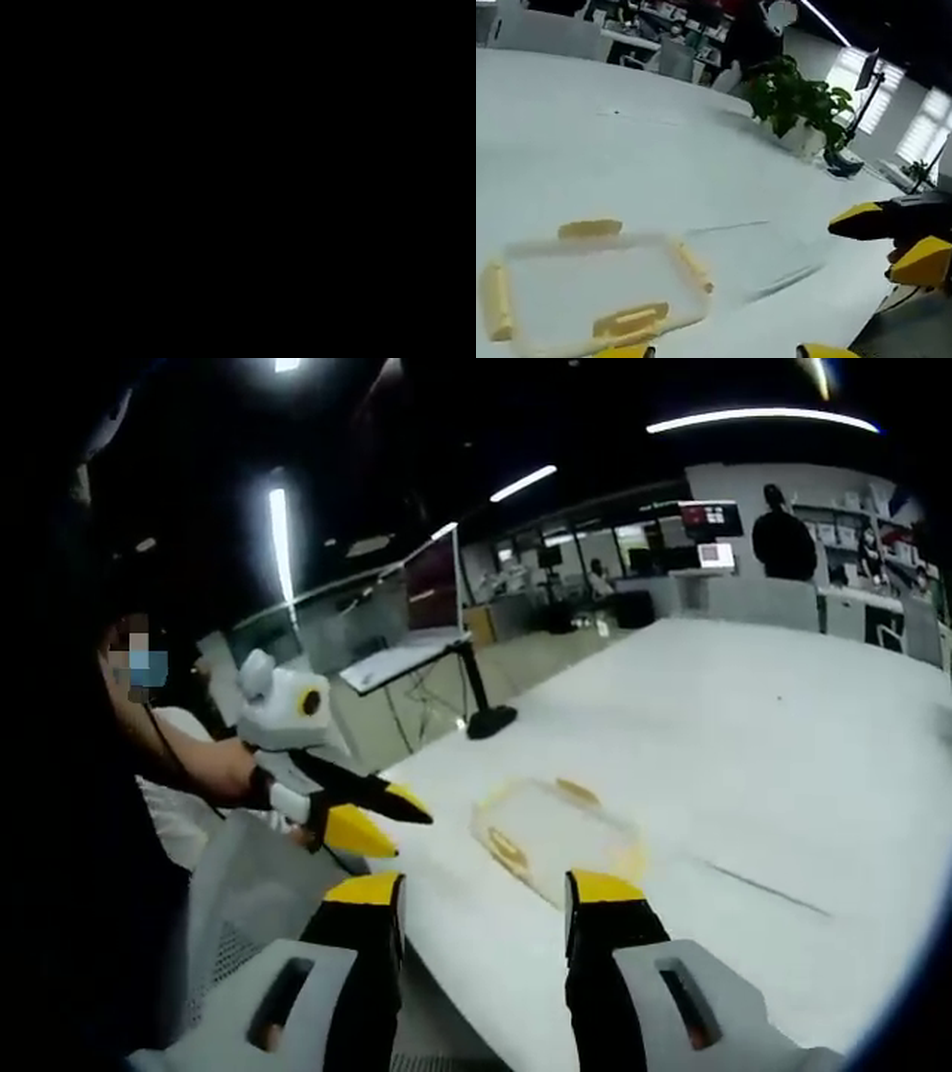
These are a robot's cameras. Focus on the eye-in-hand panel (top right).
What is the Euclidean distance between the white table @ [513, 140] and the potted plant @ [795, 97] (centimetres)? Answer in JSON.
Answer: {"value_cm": 76.0}
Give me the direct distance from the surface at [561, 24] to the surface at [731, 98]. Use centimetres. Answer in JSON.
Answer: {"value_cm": 88.3}
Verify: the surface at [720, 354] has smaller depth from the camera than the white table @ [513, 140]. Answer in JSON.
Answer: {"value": true}
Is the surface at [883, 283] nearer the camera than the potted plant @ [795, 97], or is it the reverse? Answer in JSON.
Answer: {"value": "surface at [883, 283]"}
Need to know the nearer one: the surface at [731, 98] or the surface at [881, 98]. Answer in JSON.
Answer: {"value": "surface at [731, 98]"}
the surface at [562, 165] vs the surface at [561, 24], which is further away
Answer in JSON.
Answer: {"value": "surface at [561, 24]"}
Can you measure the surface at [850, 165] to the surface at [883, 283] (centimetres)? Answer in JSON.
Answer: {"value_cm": 70.0}
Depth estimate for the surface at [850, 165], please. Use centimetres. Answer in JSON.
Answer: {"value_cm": 103.6}
